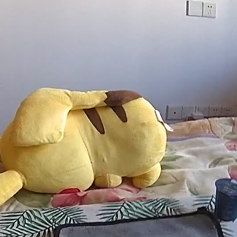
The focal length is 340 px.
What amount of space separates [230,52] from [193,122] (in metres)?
0.867

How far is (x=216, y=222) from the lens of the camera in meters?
0.543

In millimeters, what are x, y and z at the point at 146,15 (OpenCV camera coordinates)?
(139, -515, 1609)

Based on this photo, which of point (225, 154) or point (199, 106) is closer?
point (225, 154)

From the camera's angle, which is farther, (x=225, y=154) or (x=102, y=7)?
(x=102, y=7)

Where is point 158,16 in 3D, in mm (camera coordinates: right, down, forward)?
(197, -517, 1618)

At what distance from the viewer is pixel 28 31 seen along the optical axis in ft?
5.046

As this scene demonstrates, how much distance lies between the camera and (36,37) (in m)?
1.553

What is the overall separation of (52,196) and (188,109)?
125.1 cm

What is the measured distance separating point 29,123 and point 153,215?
0.979 feet

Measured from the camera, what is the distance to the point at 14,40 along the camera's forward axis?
1537 mm

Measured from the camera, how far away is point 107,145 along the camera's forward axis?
2.332 ft

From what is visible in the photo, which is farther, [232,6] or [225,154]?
[232,6]

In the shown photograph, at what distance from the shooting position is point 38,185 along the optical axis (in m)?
0.665

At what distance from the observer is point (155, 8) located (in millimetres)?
1604

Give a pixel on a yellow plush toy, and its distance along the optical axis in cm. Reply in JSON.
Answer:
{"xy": [84, 145], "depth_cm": 70.0}

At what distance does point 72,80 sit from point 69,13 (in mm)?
339

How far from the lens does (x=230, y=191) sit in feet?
1.875
